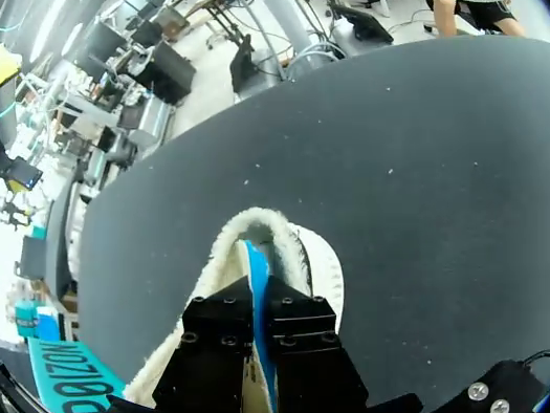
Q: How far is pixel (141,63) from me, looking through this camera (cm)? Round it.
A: 141 centimeters
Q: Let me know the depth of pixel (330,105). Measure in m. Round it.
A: 0.18 meters
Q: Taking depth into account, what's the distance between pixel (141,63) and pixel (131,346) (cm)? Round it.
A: 214 centimeters
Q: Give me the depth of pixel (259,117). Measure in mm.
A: 210 millimeters
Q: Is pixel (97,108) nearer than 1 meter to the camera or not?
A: nope
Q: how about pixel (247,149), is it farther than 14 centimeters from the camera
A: yep
